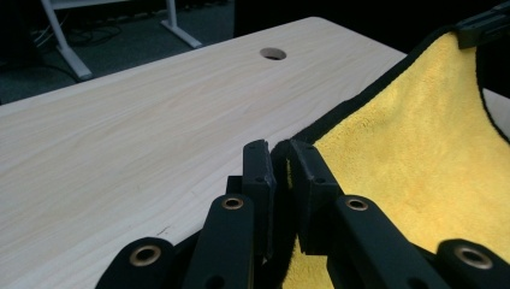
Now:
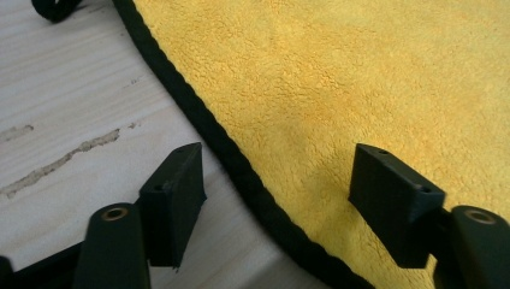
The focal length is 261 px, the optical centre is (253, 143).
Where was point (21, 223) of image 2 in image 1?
out of view
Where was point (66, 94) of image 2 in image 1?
out of view
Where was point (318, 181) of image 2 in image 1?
out of view
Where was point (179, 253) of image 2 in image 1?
on the gripper
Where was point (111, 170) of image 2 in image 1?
out of view
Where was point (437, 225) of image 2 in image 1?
on the gripper
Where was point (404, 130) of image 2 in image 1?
out of view
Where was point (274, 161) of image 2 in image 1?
out of view
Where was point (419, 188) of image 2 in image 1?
on the gripper
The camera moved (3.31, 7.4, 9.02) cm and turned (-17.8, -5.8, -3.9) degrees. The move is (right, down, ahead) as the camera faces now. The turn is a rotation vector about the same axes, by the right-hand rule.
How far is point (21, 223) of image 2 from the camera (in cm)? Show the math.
Same point in image 1: out of view, so can't triangulate
Estimated depth ~ 9.7 cm
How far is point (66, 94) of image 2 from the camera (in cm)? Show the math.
Same point in image 1: out of view, so can't triangulate
Estimated depth ~ 12.3 cm
